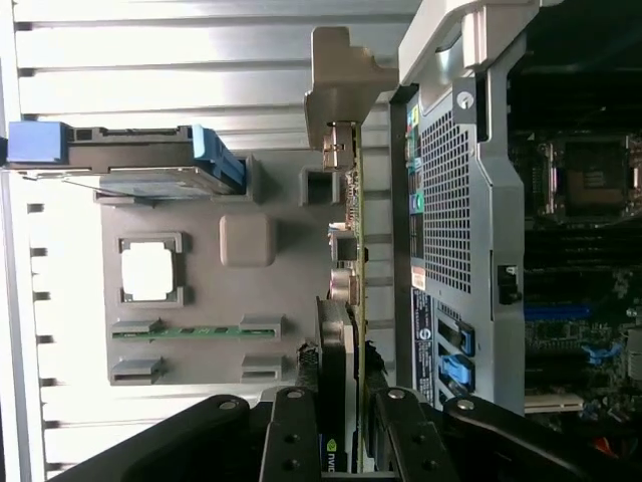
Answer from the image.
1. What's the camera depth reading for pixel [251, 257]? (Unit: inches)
8.6 inches
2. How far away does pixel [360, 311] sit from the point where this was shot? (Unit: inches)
5.5 inches
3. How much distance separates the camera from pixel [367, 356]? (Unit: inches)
5.4 inches
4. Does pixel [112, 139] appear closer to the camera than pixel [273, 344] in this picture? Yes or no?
yes
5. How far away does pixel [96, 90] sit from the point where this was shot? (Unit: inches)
14.0 inches
